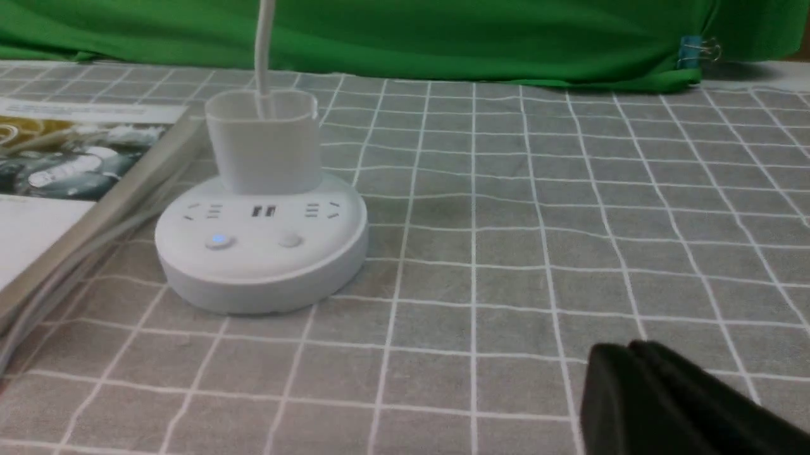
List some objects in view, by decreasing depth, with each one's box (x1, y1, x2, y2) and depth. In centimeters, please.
green cloth: [0, 0, 720, 92], 61.5 cm
blue binder clip: [676, 35, 721, 70], 61.3 cm
magazine: [0, 98, 204, 319], 40.1 cm
white power adapter: [155, 0, 368, 314], 35.9 cm
white round power strip: [155, 173, 368, 314], 34.2 cm

